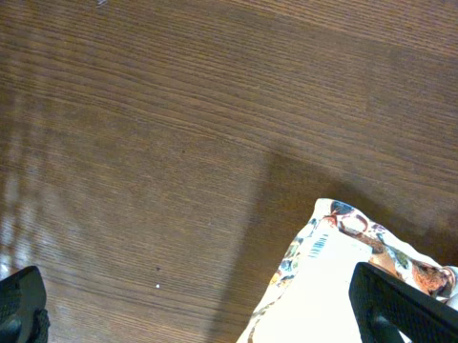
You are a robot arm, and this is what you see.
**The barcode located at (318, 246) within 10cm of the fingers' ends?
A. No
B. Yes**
A.

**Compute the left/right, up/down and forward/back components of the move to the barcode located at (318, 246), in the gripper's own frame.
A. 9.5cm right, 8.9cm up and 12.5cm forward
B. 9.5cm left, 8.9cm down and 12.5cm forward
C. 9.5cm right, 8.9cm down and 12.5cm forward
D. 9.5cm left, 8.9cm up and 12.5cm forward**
C.

